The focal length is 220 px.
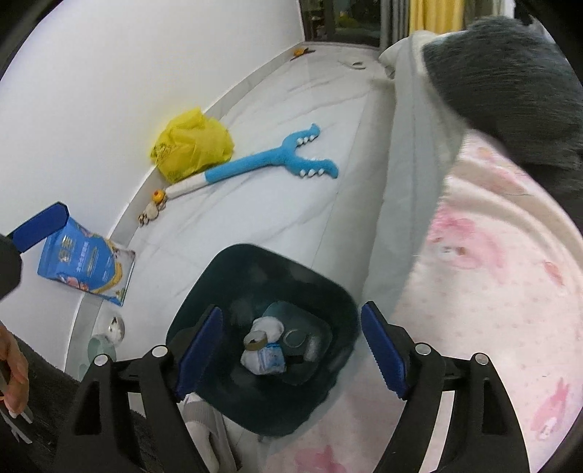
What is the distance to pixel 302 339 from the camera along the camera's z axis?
0.493m

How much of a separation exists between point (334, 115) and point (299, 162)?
383 millimetres

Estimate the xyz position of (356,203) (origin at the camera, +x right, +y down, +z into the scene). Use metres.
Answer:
(0.197, -0.125, 0.644)

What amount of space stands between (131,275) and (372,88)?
145.4 cm

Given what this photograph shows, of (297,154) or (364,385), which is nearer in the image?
(364,385)

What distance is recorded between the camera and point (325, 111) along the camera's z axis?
2.908 feet

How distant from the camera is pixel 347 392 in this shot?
0.148 metres

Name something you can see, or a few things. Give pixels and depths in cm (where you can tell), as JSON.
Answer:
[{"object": "blue packet", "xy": [86, 264]}, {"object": "bin", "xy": [204, 287], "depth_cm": 30.8}, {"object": "pink patterned sheet", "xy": [492, 291]}, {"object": "cardboard roll", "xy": [254, 341], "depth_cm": 46.0}]

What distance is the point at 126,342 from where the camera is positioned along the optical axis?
55.0cm

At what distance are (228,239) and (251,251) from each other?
1.201 feet

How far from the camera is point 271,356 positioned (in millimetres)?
439

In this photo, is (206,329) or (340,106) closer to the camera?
(206,329)

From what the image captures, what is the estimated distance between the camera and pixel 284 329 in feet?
1.669

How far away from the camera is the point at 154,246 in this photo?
2.272 feet

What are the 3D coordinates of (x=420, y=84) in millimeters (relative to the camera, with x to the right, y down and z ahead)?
(224, -279, 264)

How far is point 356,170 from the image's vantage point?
2.300 ft

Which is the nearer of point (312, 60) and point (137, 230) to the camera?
point (137, 230)

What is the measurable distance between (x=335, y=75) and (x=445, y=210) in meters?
1.424
